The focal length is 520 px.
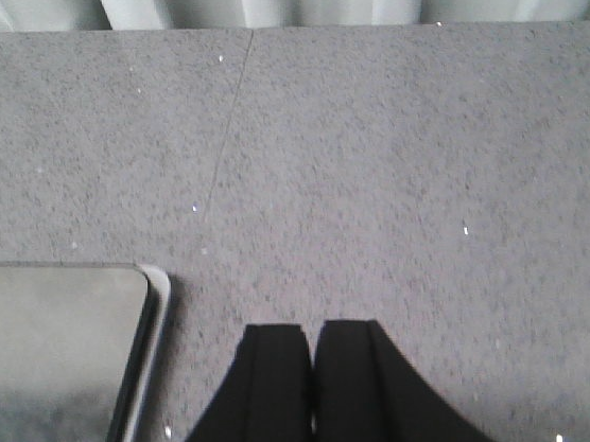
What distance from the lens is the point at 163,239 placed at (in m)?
0.401

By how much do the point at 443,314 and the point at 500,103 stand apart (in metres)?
0.210

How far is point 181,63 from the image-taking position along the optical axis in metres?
0.525

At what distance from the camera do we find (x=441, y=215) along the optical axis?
389mm

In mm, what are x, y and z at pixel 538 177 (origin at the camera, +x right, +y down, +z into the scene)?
(186, -33, 401)

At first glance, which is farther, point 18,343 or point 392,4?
point 392,4

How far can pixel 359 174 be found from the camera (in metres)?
0.420

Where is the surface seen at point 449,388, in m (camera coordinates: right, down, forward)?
(0.093, 0.101, 0.316)

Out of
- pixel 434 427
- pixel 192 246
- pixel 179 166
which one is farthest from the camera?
pixel 179 166

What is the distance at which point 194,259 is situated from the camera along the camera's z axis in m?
0.387

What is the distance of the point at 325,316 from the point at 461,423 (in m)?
0.279

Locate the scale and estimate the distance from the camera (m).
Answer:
(49,370), 0.308 m

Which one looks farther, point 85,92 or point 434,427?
point 85,92

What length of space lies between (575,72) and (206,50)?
1.141 ft

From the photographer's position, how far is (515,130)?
1.413 ft

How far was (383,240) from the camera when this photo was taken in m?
0.382

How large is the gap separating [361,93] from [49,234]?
28.9 cm

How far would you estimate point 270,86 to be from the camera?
0.492m
